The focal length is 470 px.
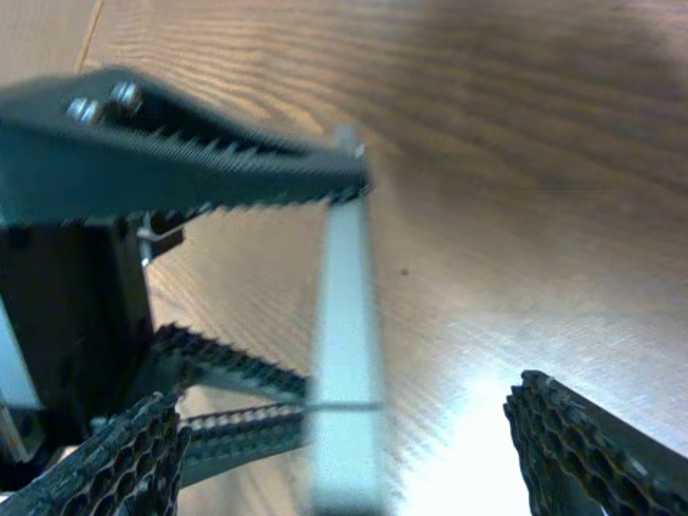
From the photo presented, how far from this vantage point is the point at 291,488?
0.302 m

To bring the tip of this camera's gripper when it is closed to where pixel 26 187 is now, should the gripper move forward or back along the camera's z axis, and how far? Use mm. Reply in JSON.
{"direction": "back", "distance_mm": 17}

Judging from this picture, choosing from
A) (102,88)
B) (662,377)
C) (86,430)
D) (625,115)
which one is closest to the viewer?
(102,88)

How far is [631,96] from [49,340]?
0.249 m

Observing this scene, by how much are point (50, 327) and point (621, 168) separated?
0.231 metres

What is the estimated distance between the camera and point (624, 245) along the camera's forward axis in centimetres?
20.9

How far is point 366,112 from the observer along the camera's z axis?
314 millimetres

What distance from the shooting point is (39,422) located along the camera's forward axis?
12.2cm

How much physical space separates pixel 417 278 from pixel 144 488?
0.209 meters

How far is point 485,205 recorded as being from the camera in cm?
25.2

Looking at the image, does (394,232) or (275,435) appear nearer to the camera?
(275,435)

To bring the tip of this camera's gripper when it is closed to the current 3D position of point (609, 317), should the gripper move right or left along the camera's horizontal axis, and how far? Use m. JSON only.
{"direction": "right", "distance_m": 0.121}

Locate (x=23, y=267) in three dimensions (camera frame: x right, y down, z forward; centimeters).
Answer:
(-6.7, 0.2, 9.5)

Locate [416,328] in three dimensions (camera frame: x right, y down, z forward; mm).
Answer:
(41, 40, 266)

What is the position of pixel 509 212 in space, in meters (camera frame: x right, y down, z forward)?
(0.085, -0.023, 0.243)

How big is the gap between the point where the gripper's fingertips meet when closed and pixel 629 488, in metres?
0.052

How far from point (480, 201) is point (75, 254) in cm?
20.0

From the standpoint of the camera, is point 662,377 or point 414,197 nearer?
point 662,377

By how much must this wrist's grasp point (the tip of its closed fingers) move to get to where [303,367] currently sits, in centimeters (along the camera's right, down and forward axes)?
(-2.4, 3.8, 21.3)

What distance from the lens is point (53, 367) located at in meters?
0.107

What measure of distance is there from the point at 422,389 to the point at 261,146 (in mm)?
189

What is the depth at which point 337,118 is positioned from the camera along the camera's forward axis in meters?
0.328

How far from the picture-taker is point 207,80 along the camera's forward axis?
0.439 metres

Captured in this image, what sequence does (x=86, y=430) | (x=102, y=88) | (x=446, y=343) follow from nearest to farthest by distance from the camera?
(x=102, y=88) → (x=86, y=430) → (x=446, y=343)

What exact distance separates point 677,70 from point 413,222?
0.141 meters

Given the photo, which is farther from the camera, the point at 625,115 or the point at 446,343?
the point at 446,343

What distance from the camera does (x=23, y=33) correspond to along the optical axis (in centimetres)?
58.8
